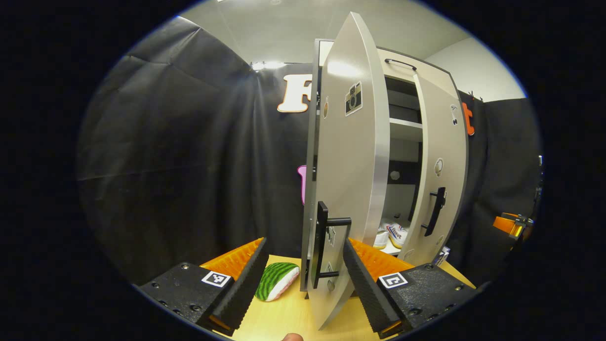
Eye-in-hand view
- Estimate the distance between the camera and the tall pale shoe cabinet at (402, 65). Give it in inches. Format: JSON
- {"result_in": 12.5}
- What distance separates the spot at (240, 163) from the camera, in inches? Format: JSON
- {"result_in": 28.9}
- Please report the distance between the lens and the spot at (234, 166). Give it in inches. Format: JSON
- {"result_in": 26.8}
